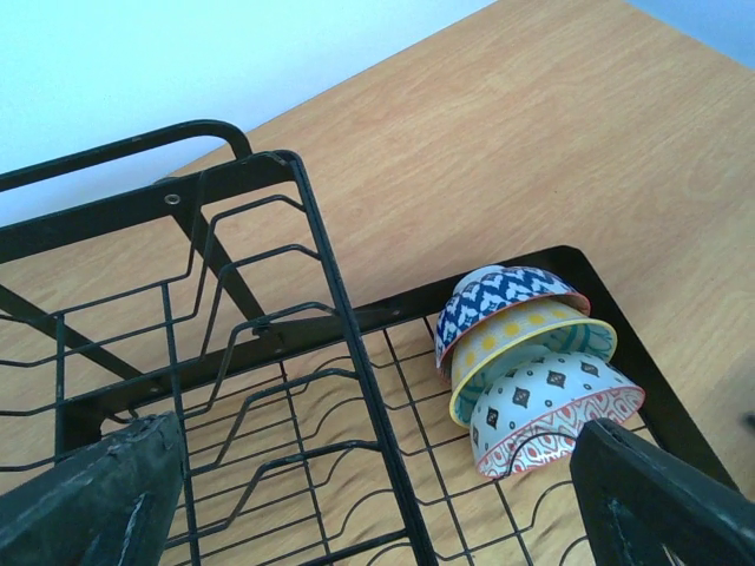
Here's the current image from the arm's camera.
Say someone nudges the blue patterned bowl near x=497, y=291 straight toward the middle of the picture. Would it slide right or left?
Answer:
left
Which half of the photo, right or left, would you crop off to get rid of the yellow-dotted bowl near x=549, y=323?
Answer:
right
